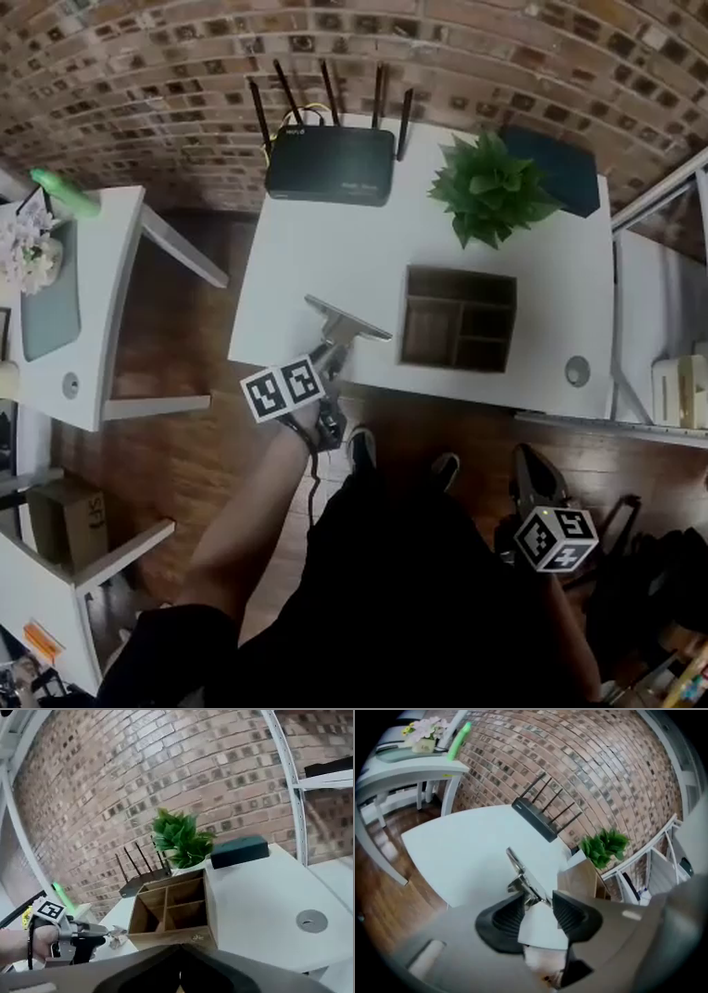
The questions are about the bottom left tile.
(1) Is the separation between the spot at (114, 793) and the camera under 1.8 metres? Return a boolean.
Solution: true
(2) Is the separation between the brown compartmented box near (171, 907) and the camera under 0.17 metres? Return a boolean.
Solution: false
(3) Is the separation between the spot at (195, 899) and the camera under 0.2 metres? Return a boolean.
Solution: false
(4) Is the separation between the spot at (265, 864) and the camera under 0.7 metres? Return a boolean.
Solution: true
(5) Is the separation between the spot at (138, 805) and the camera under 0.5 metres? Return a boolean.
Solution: false
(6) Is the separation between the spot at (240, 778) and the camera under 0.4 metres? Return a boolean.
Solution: false
